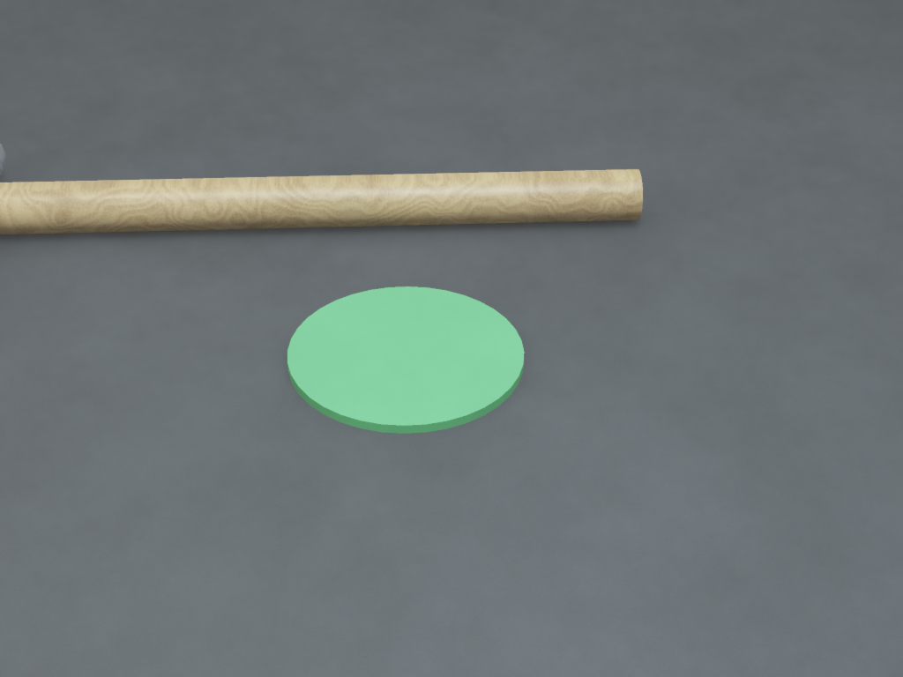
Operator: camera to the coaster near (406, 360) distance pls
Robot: 23.3 inches
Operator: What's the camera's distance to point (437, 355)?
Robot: 23.4 inches
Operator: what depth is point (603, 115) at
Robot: 31.1 inches
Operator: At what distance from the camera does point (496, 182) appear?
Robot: 26.6 inches
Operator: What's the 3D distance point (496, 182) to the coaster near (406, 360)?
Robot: 4.9 inches
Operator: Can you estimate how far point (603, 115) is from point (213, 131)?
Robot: 8.5 inches
